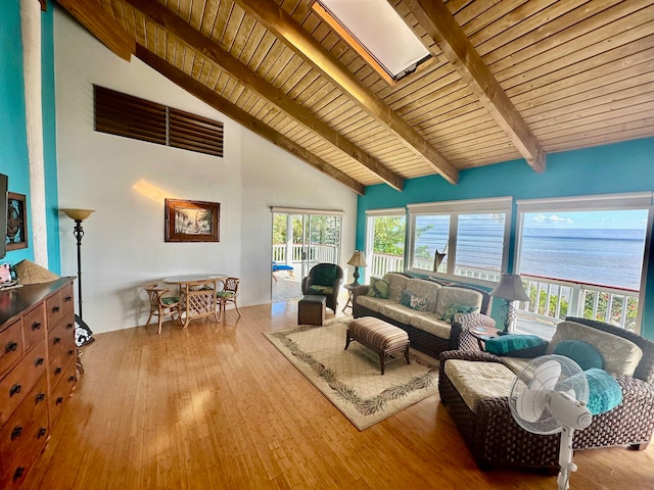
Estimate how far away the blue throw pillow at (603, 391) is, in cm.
172.3
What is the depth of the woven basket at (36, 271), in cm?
206.8
